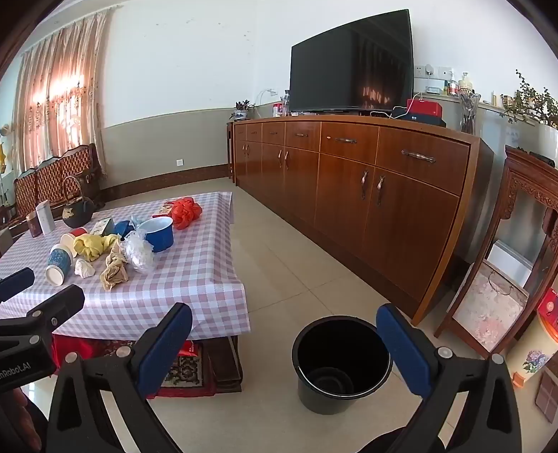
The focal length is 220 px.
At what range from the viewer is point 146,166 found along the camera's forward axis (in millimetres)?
2410

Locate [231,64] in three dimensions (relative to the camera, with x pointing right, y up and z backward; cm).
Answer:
(-65.8, 222.2, -233.8)

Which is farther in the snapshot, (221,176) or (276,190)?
(221,176)

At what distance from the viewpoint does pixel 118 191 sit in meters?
2.321

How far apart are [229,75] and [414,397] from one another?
3447mm

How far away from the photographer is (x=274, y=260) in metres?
1.189

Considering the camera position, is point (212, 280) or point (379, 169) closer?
point (212, 280)

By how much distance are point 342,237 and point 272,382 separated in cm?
78.1

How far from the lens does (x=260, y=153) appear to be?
5.847 ft

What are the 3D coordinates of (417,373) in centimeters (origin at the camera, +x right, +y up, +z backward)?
(5.2, -5.5, -5.6)

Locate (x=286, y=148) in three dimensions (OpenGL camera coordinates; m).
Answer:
(0.051, 0.527, -1.416)

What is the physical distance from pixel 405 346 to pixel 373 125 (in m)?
0.912

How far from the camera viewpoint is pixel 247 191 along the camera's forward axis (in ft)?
7.450

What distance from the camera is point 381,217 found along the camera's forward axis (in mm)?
851

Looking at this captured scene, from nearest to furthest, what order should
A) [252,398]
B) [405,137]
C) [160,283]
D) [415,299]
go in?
[160,283]
[252,398]
[405,137]
[415,299]

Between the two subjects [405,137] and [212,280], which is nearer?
[212,280]

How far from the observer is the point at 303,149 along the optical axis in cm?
125.3

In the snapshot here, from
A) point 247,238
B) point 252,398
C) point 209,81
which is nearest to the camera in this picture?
point 252,398

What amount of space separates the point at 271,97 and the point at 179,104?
1.179 meters

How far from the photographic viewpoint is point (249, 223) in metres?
1.627

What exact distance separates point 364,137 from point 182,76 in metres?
2.589

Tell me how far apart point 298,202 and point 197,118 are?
201.9 centimetres

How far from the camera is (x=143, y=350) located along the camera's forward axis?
0.061 m
